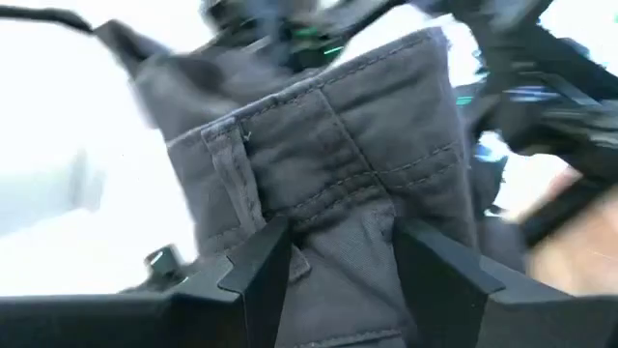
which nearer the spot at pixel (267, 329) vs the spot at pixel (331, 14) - The spot at pixel (267, 329)
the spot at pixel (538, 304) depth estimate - 0.047 metres
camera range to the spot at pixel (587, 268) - 0.350 metres
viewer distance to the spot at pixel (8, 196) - 2.585 metres
